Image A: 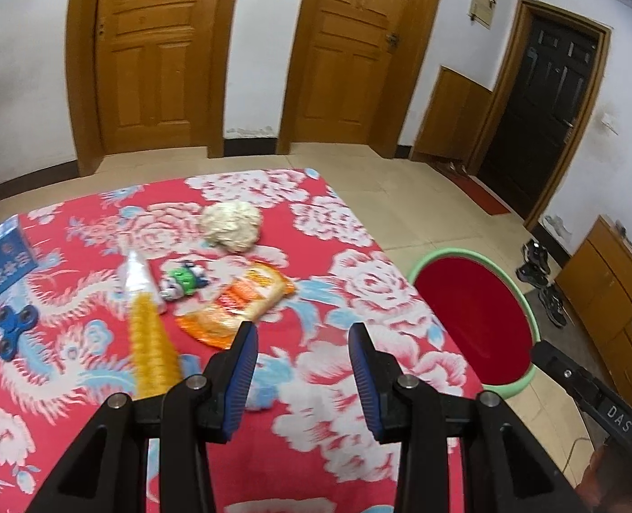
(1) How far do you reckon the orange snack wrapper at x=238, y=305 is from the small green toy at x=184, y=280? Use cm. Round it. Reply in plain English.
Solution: Straight-line distance, the orange snack wrapper at x=238, y=305 to the small green toy at x=184, y=280: 6 centimeters.
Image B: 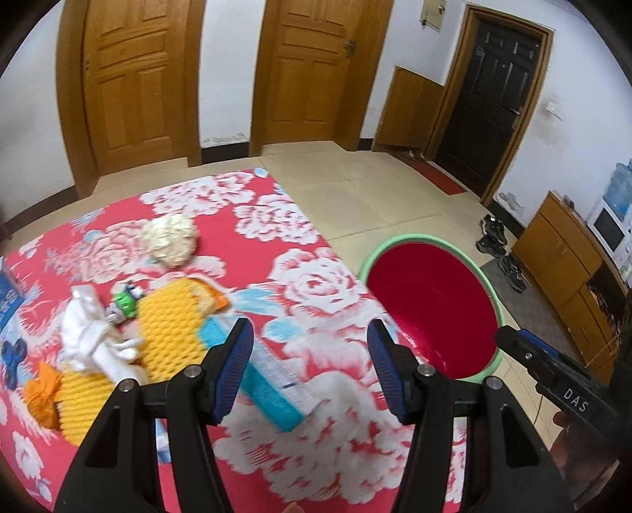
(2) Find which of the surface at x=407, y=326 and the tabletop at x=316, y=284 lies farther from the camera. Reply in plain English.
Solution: In terms of distance to the camera, between the surface at x=407, y=326 and the tabletop at x=316, y=284 the larger belongs to the surface at x=407, y=326.
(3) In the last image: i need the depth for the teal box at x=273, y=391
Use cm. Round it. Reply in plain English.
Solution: The range from the camera to the teal box at x=273, y=391 is 12 centimeters.
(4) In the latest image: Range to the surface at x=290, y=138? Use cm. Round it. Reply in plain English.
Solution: The z-distance from the camera to the surface at x=290, y=138 is 190 centimeters.
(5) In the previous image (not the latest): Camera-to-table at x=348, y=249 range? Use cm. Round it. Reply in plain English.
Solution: The camera is separated from the table at x=348, y=249 by 33 centimeters.
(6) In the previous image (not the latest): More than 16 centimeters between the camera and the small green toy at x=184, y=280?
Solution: yes
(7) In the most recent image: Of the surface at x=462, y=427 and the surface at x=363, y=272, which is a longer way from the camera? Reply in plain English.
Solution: Comparing the surface at x=363, y=272 and the surface at x=462, y=427, the more distant object is the surface at x=363, y=272.
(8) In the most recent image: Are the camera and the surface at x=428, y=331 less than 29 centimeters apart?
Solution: no
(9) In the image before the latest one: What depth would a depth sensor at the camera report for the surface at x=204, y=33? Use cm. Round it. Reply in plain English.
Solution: The surface at x=204, y=33 sits 114 centimeters from the camera.
